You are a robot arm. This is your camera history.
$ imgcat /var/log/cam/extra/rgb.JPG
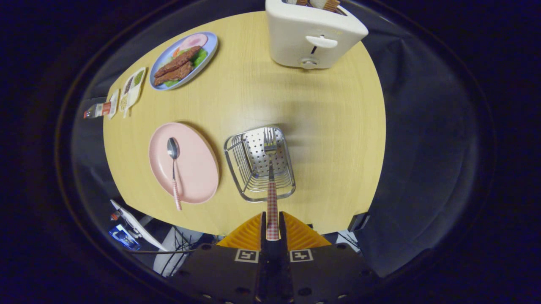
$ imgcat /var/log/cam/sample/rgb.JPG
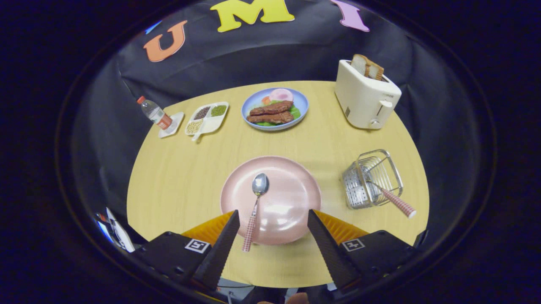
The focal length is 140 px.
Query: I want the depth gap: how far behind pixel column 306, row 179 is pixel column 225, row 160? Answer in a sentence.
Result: The extra depth of pixel column 225, row 160 over pixel column 306, row 179 is 64 millimeters.
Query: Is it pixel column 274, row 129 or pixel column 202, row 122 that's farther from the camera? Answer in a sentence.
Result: Seen from the camera, of pixel column 274, row 129 and pixel column 202, row 122 the further one is pixel column 202, row 122.
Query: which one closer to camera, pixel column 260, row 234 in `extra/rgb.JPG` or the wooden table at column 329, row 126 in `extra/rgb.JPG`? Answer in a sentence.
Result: Of pixel column 260, row 234 in `extra/rgb.JPG` and the wooden table at column 329, row 126 in `extra/rgb.JPG`, the camera is closer to pixel column 260, row 234 in `extra/rgb.JPG`.
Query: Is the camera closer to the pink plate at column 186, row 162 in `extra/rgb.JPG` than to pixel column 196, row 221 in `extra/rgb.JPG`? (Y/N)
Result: Y.
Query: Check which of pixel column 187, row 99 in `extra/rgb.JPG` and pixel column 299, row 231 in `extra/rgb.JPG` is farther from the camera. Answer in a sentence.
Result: Between pixel column 299, row 231 in `extra/rgb.JPG` and pixel column 187, row 99 in `extra/rgb.JPG`, the one that lies farther from the camera is pixel column 187, row 99 in `extra/rgb.JPG`.
